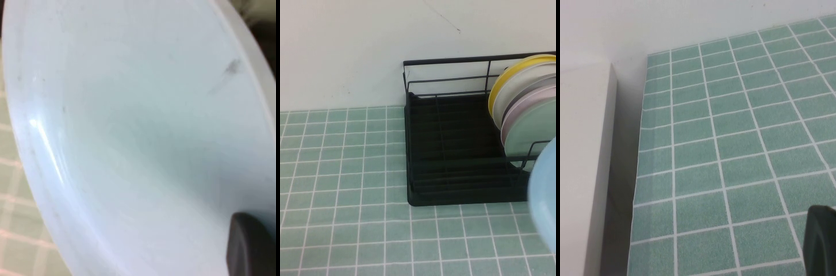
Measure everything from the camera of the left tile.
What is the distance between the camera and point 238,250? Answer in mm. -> about 106 millimeters
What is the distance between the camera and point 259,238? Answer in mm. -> about 95 millimeters
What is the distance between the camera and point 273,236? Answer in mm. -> about 104 millimeters
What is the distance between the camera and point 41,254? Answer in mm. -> about 402 millimeters
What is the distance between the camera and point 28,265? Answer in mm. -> about 402 millimeters
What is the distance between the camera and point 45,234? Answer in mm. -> about 406 millimeters
